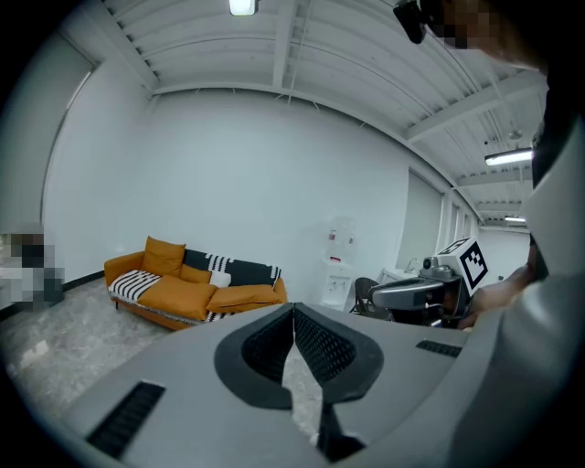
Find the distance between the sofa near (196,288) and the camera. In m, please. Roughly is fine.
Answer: The sofa near (196,288) appears at a camera distance of 0.9 m.
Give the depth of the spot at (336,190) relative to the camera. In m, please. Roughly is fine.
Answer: The range from the camera to the spot at (336,190) is 1.5 m.
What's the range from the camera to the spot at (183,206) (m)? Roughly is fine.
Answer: In this image, the depth of the spot at (183,206) is roughly 1.3 m.
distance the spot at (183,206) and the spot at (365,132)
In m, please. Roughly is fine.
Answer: The distance from the spot at (183,206) to the spot at (365,132) is 2.5 m.
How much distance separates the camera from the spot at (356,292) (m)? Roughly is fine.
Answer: Along the camera's viewing axis, the spot at (356,292) is 1.3 m out.
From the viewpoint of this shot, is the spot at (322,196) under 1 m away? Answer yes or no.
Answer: No
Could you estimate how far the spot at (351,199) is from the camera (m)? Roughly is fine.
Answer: Seen from the camera, the spot at (351,199) lies at a depth of 1.6 m.
